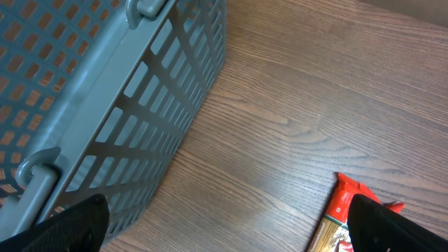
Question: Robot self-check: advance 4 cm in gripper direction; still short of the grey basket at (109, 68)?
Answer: yes

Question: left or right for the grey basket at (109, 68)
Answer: left

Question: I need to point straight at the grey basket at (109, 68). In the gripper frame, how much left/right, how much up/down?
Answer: 7.0 cm to the left / 4.3 cm up

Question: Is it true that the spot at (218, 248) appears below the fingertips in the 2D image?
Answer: yes

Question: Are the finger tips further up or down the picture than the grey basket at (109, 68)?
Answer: down

